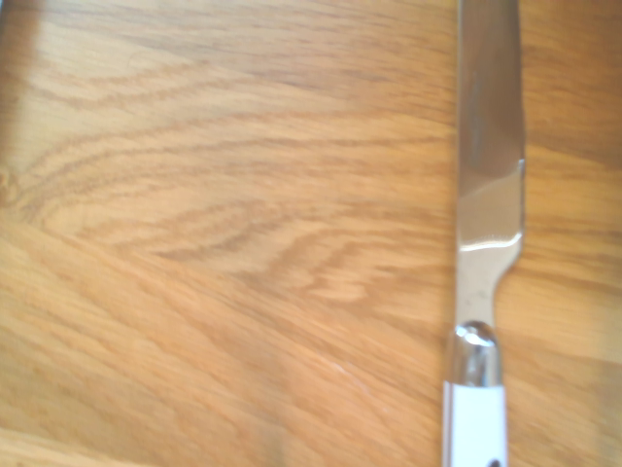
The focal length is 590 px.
[request] Find the distance between the spot at pixel 515,172 and the camera.
[reply] 14.8 centimeters
[request] how far is the spot at pixel 392,341 from the spot at pixel 515,172 in real life
[reply] 5.2 centimeters
[request] Quick one: depth of the spot at pixel 216,254?
[reply] 14.7 centimeters
[request] Checking: how far is the spot at pixel 392,341 from my camera right now?
[reply] 14.8 centimeters
[request] Along the viewing direction, how far away is the spot at pixel 183,170?
[reply] 14.6 centimeters
[request] What's the length of the vector from the spot at pixel 113,413 to the spot at pixel 333,329?
[reply] 5.8 centimeters
[request] Range to the spot at pixel 333,329?
[reply] 14.8 centimeters
